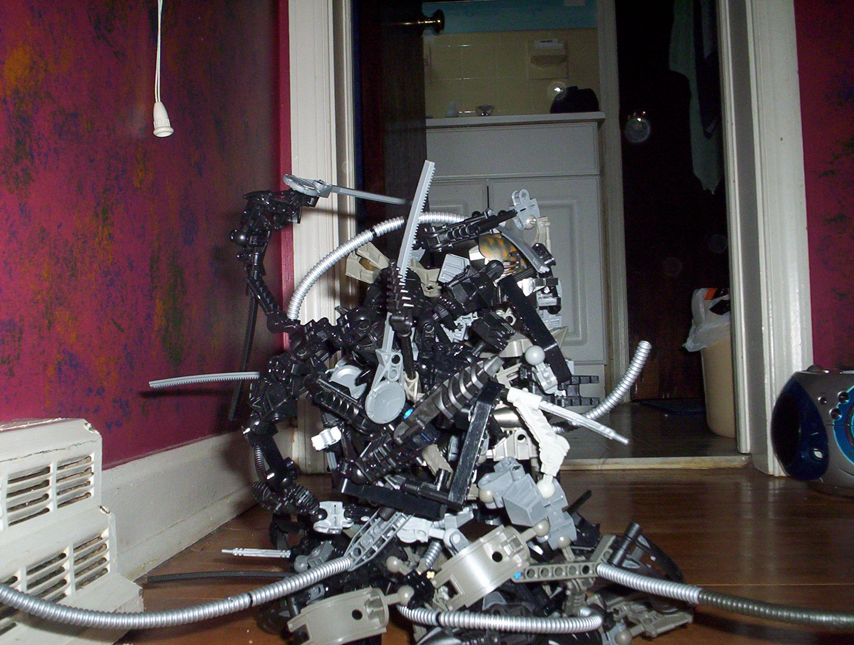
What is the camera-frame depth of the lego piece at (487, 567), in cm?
46.8
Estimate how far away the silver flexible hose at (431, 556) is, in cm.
55.7
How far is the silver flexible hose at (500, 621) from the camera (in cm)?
44.1
